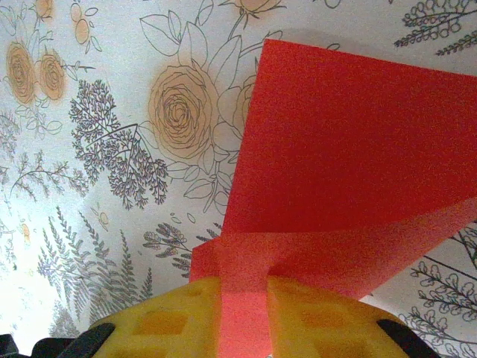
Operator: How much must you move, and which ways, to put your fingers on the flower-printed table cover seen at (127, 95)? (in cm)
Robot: The move that takes the tool tip to the flower-printed table cover seen at (127, 95), in its own frame, is 5.5 cm left, 4.9 cm up and 7.4 cm forward.
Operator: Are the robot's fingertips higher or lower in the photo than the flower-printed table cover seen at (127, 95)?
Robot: In the photo, the robot's fingertips appear lower than the flower-printed table cover seen at (127, 95).
